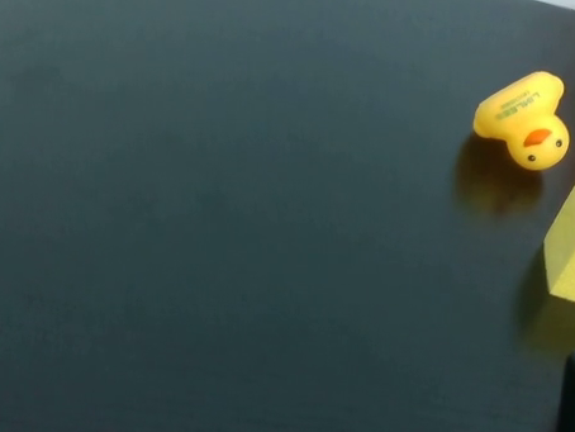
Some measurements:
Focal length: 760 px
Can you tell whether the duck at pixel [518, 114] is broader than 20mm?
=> yes
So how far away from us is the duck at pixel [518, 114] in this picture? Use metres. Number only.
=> 0.390
